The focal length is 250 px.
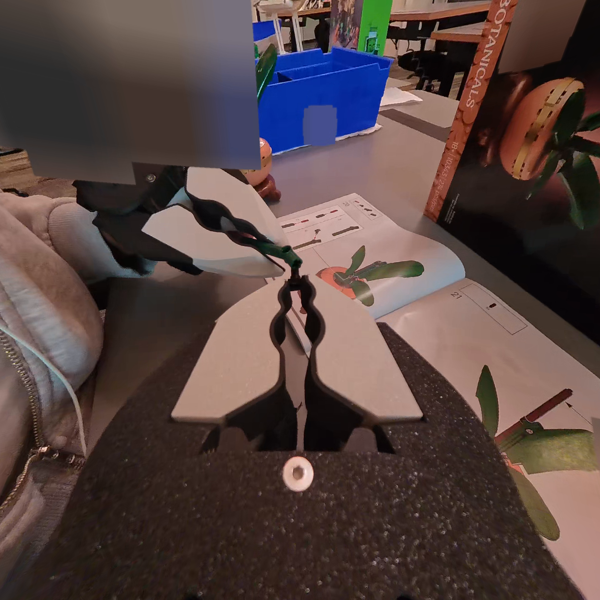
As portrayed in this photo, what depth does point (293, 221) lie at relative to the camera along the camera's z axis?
0.334 meters

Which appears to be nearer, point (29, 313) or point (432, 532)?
point (432, 532)

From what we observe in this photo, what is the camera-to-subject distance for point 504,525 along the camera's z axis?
0.046 metres

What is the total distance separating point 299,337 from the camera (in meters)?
0.216

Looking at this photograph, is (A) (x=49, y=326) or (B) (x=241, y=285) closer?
(A) (x=49, y=326)

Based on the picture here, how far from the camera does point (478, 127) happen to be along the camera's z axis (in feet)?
0.738

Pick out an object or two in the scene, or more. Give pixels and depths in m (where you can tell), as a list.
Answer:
- small dark connector [294, 283]
- counter [373, 168]: 0.412 m
- open instruction booklet [402, 259]: 0.252 m

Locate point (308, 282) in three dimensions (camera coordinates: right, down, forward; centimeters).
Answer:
(0.4, -0.8, 11.9)

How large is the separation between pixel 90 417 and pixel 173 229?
163 mm

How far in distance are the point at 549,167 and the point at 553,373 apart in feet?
0.498

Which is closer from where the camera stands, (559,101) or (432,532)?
(432,532)

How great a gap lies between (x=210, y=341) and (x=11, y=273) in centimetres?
17.8

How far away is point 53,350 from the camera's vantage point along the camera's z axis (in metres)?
0.180

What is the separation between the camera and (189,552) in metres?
0.040

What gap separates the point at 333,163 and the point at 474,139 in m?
0.246

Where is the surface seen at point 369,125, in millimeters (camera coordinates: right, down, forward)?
(143, -357, 516)

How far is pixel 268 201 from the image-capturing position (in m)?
0.370

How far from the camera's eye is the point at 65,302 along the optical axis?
0.665ft
